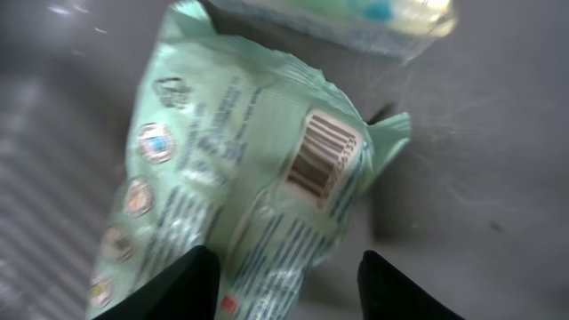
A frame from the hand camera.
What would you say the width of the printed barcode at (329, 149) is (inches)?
Approximately 0.6 in.
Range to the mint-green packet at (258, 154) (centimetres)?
Approximately 8.3 cm.
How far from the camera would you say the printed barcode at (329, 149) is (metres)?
Approximately 0.082 m.
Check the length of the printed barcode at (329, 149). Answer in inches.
Approximately 0.9 in.
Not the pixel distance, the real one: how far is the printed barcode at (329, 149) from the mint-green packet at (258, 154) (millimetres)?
Approximately 20 mm.
